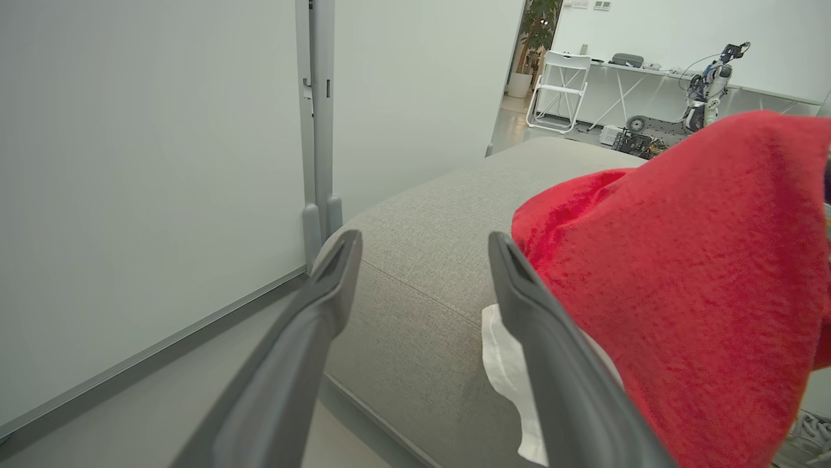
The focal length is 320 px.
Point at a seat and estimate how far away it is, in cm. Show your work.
Position in the image: (563, 62)
Endpoints: (536, 84), (582, 98)
Apparent span = sqrt((582 - 536)**2 + (98 - 84)**2) = 48 px
Physical span ~ 54.1 cm
Depth = focal length * physical span / apparent span = 320 * 54.1 / 48 = 360.7 cm
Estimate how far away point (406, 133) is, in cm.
91.3
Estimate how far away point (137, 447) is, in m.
0.447
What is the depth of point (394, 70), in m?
0.779
